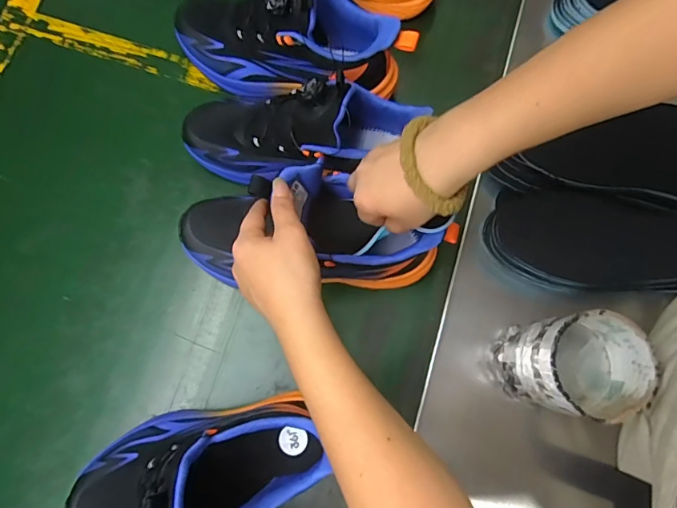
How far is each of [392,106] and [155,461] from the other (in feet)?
1.268

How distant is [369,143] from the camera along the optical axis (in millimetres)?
510

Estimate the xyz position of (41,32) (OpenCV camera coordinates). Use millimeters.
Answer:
(-366, -273, 562)

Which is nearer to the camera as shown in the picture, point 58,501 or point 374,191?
point 374,191

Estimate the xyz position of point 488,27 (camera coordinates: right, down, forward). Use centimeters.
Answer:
(19.2, -29.0, 58.5)

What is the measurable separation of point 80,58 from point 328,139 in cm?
35.9

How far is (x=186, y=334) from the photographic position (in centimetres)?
48.1

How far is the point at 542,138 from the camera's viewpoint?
0.905 feet

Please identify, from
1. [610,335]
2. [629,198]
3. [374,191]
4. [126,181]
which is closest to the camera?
[374,191]

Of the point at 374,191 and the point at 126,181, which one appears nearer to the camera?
the point at 374,191

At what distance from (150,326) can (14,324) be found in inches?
5.78

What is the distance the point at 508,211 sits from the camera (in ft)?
1.583

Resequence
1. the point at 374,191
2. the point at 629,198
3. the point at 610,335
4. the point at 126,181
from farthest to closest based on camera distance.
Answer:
the point at 126,181 → the point at 629,198 → the point at 610,335 → the point at 374,191

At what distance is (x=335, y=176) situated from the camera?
411mm

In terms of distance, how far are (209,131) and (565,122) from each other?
0.343 m

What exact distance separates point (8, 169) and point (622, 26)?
0.599 metres

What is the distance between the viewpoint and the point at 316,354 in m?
0.288

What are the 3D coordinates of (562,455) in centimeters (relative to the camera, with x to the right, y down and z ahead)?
(23.9, 21.4, 48.6)

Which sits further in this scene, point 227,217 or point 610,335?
point 227,217

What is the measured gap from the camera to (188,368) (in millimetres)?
473

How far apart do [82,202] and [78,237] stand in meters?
0.041

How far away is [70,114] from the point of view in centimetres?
53.7

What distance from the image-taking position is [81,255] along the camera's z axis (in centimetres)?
50.5
